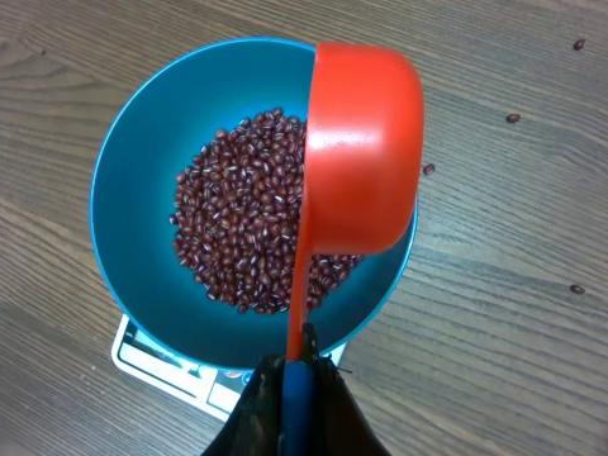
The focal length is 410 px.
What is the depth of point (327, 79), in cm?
10.1
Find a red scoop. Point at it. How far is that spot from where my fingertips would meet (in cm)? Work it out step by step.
Where the fingertips would meet: pixel (307, 377), depth ≈ 9.5 cm
Red scoop: pixel (364, 139), depth ≈ 9.7 cm
Forward = object depth - fingertip depth = 9.7 - 9.5 = 0.2 cm
Right of the fingertips ≈ 1.3 cm
Down from the fingertips ≈ -5.5 cm
Total distance = sqrt(forward^2 + right^2 + down^2) = sqrt(0.2^2 + 1.3^2 + (-5.5)^2) = 5.7 cm
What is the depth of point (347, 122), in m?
0.097
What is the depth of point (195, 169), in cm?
26.5
